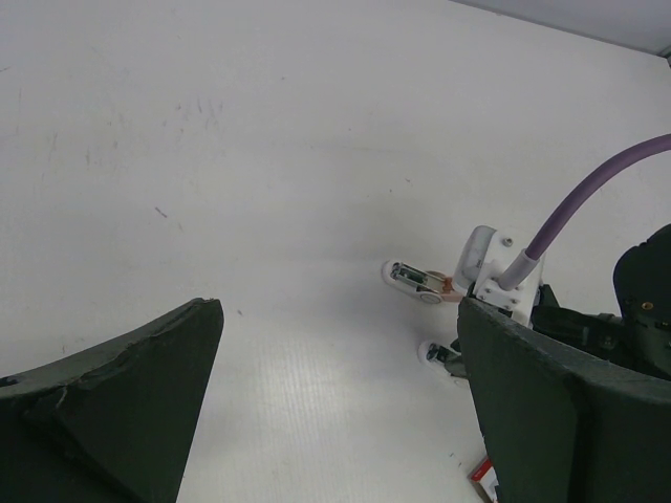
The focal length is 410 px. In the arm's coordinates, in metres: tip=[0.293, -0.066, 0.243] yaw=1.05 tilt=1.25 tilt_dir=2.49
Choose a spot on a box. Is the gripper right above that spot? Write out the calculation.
Box: at (481, 472)
Spot straight below the gripper: (243, 360)
Offset right in the picture: about 0.229 m
Offset up in the picture: about -0.096 m
Picture right, in the arm's axes = (cos(yaw), sin(yaw)) = (cos(1.05), sin(1.05)) = (0.498, 0.867)
Picture up, in the arm's axes = (-sin(yaw), cos(yaw)) = (-0.867, 0.498)
Move = offset right * picture right + offset up * picture up = 0.229 * (0.498, 0.867) + (-0.096) * (-0.867, 0.498) = (0.197, 0.151) m
Goal = tip + move = (0.293, -0.066) + (0.197, 0.151) = (0.490, 0.085) m
Length of the move = sqrt(0.197^2 + 0.151^2) = 0.248 m
Lined up (within 0.02 m)? 0.248 >= 0.02, so no
